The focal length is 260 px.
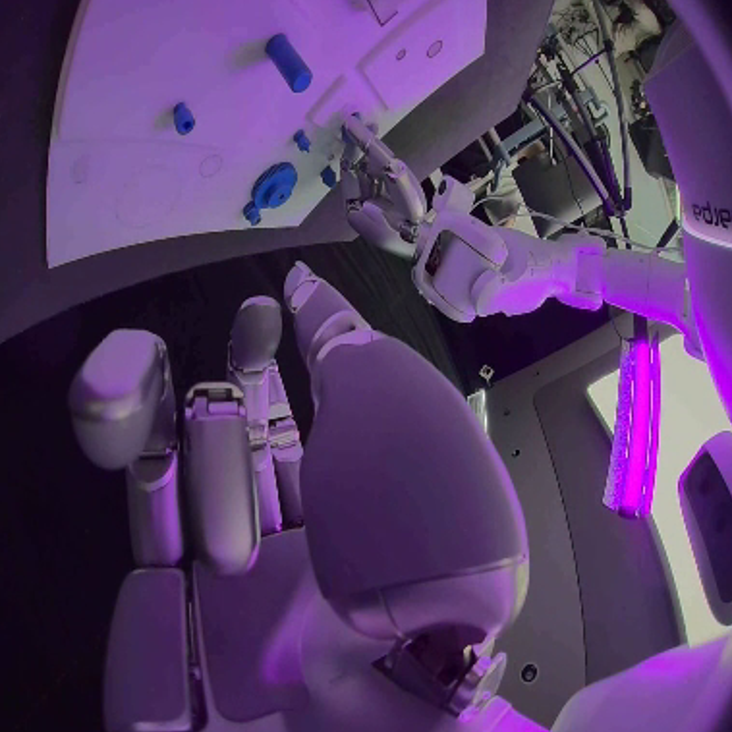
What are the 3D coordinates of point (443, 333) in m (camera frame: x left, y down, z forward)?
(-0.813, -0.274, 2.686)

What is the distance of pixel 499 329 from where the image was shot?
2599mm

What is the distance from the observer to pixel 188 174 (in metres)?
0.167

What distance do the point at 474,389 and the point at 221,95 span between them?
116.49 inches

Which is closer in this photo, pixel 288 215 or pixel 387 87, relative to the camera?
pixel 387 87

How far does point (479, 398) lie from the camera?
264.6 centimetres

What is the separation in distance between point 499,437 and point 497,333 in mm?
928

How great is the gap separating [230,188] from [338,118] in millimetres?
132

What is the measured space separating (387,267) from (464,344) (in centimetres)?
112.1

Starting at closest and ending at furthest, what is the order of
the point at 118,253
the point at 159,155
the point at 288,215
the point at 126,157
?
the point at 126,157, the point at 159,155, the point at 118,253, the point at 288,215

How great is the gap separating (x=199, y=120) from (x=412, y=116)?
1.072 feet

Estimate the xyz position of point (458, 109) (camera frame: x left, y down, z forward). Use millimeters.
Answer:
(-185, -376, 383)

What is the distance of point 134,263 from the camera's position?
7.72 inches

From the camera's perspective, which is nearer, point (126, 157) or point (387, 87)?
point (126, 157)

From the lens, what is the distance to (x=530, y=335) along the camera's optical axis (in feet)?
8.404

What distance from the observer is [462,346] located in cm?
268.1

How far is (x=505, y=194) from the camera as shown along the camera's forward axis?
1574 millimetres

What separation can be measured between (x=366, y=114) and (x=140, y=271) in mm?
302

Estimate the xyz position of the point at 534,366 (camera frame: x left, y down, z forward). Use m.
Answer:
(-1.859, -0.008, 2.584)

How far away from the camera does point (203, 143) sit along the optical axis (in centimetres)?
14.8

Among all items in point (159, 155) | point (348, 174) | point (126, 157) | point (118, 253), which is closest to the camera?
point (126, 157)

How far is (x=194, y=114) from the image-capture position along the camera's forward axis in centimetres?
11.9

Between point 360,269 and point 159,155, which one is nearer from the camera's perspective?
point 159,155
